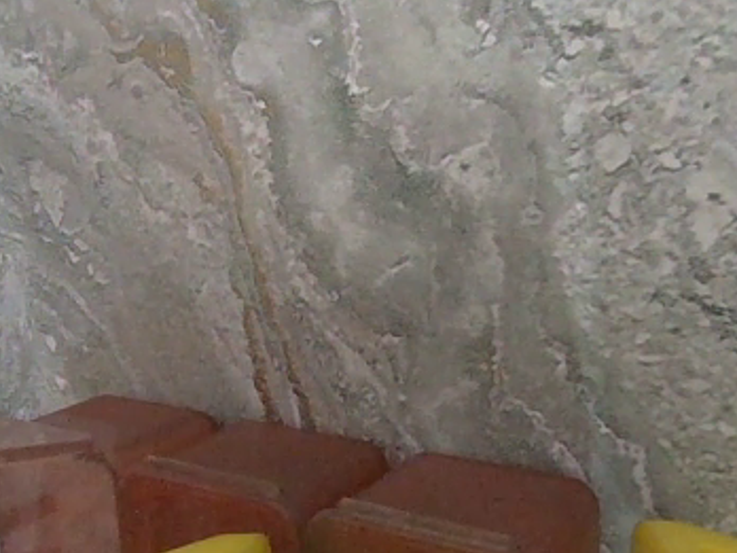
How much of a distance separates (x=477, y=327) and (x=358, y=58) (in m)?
0.037

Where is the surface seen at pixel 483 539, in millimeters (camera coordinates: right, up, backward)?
(12, -26, -83)

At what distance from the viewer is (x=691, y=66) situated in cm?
8.3

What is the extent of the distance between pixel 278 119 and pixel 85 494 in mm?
54

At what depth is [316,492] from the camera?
0.097m

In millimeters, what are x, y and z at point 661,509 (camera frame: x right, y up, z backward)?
(34, -27, -94)

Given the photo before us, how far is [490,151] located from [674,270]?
0.083 feet

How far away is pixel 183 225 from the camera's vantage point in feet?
0.409

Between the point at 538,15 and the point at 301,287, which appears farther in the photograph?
the point at 301,287

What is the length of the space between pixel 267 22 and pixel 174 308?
4.5 cm

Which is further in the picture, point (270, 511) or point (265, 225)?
point (265, 225)

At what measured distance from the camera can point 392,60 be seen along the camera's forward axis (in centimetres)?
10.1

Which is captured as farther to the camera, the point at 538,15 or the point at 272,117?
the point at 272,117

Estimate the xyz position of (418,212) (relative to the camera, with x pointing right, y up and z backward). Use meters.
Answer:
(0.006, 0.008, -0.103)

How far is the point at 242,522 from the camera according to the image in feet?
0.315

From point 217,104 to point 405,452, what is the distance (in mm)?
54

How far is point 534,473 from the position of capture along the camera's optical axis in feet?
0.329

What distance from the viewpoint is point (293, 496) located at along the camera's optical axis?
3.73 inches

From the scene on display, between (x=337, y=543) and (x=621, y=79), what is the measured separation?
58mm

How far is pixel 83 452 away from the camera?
0.361 feet

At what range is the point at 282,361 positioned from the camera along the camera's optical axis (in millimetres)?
119
